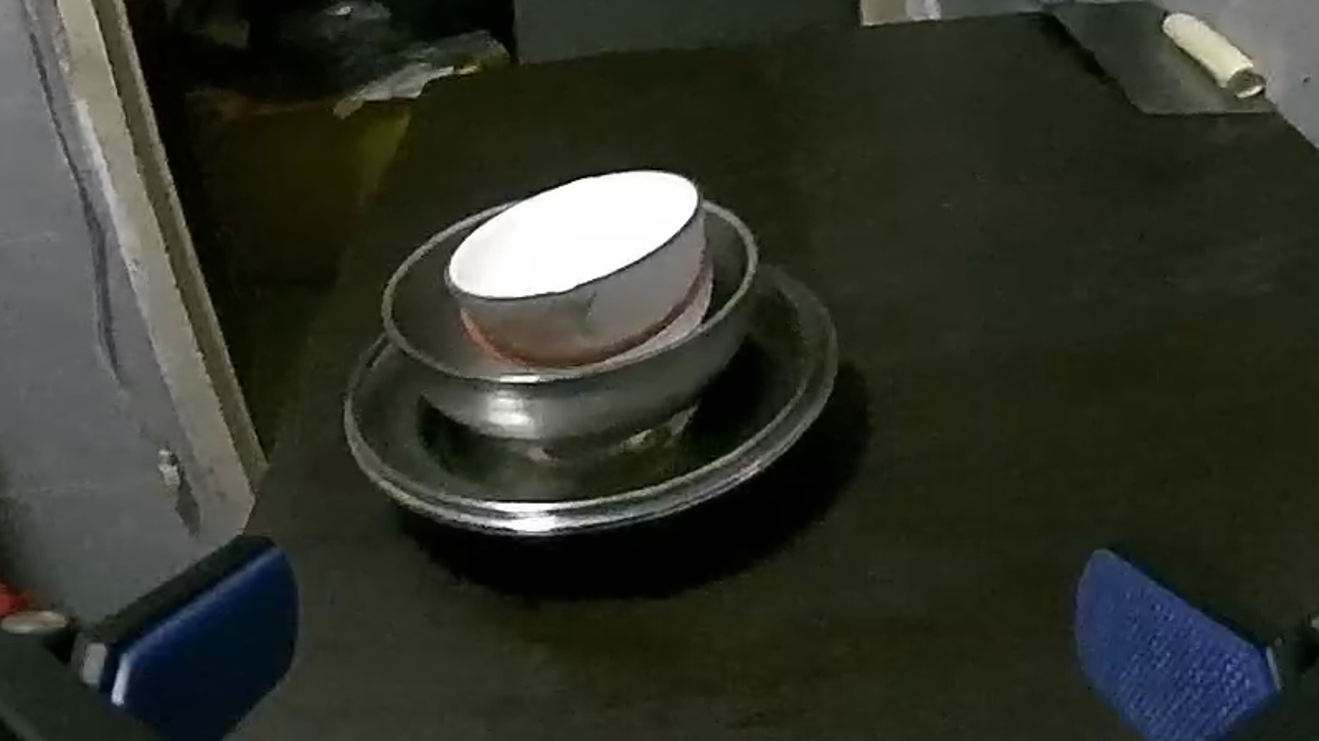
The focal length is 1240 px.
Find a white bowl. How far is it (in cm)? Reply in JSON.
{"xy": [583, 256], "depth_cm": 38.1}
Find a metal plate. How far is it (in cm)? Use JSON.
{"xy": [786, 370], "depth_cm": 40.1}
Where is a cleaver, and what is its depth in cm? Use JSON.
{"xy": [1166, 68], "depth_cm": 65.7}
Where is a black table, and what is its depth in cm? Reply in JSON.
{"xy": [1250, 428], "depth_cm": 38.3}
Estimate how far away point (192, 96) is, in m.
1.851
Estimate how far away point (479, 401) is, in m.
0.369
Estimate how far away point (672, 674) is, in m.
0.323
